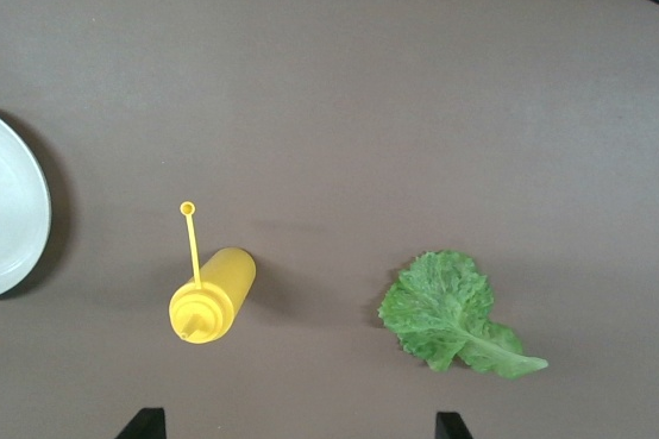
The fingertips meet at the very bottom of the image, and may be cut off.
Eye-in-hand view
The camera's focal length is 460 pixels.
Move the jaws to point at the yellow squeeze bottle: how far each way in millimeters? Positive means right and down.
-80, -3
Where's the lettuce relative to the claw, left or right?
right
How much further along its pointing direction must the tool tip go to reach the level of the yellow squeeze bottle in millimeters?
162
How much distance separates the camera from the lettuce in millimeters?
461
